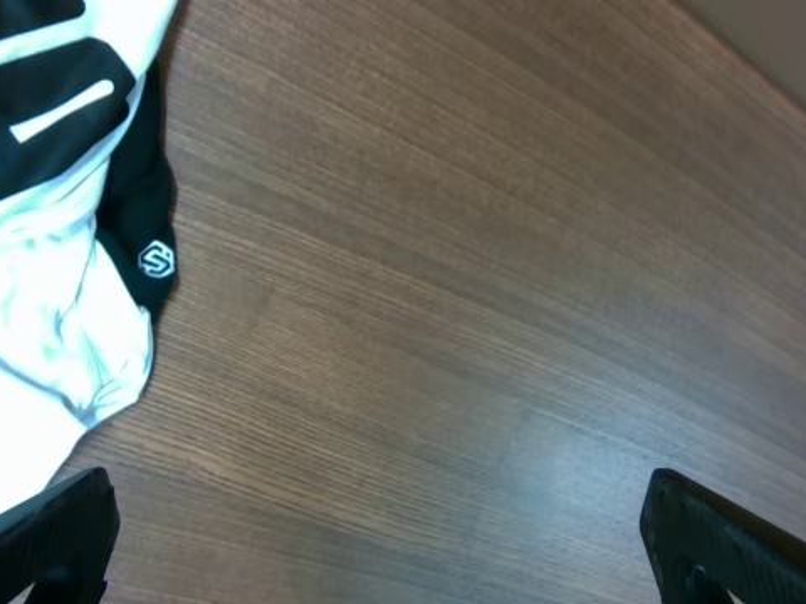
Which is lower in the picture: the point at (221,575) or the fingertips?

The point at (221,575) is lower in the picture.

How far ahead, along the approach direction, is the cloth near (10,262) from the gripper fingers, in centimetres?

Estimated 12.9 cm.

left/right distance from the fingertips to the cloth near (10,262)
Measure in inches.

Just about 5.8 in left.

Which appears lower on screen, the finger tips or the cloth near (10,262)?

In the shot, the finger tips appear lower than the cloth near (10,262).

